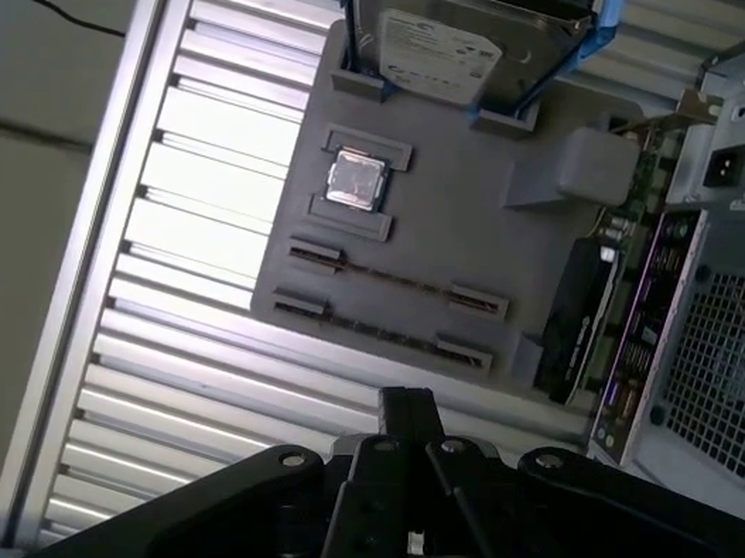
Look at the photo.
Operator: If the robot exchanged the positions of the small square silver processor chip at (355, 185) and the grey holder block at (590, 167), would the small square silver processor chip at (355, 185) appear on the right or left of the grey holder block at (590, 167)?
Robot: Right
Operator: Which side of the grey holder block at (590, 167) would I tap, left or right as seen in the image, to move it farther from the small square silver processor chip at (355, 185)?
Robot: Left
